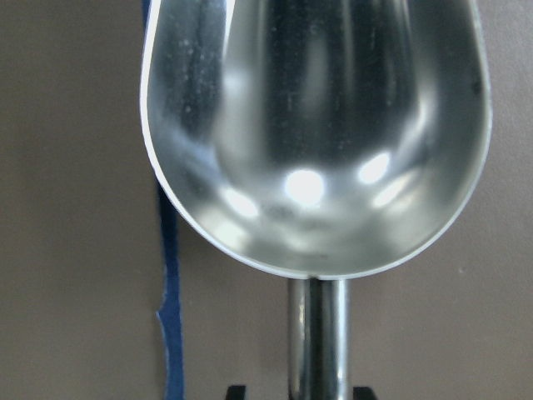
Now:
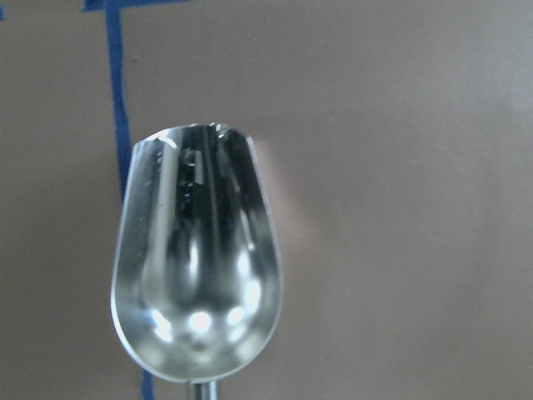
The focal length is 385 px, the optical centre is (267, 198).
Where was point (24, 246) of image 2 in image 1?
out of view
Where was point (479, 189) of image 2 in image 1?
out of view
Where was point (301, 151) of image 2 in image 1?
out of view
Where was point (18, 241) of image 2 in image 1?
out of view
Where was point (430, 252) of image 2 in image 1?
out of view
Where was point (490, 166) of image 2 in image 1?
out of view
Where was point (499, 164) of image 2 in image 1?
out of view
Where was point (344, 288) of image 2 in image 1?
[506, 158]
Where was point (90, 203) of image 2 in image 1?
out of view
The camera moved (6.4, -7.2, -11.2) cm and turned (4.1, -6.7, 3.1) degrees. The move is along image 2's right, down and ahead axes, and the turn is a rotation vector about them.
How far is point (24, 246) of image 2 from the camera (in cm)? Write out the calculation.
Same point in image 1: out of view, so can't triangulate
Depth ≈ 26.4 cm
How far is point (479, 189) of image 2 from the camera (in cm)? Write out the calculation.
Same point in image 1: out of view, so can't triangulate
Depth ≈ 25.1 cm
